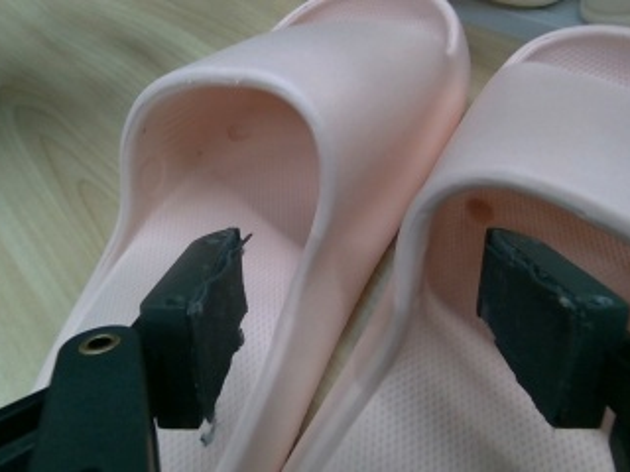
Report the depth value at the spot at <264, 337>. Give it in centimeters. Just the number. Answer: 16.0
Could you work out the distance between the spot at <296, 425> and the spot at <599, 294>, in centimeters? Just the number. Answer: 10.8
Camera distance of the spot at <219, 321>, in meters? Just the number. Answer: 0.080
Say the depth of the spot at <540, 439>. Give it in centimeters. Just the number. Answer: 12.7
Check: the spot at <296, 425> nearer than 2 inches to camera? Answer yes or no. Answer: No.
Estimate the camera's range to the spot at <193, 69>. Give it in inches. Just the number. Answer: 4.9
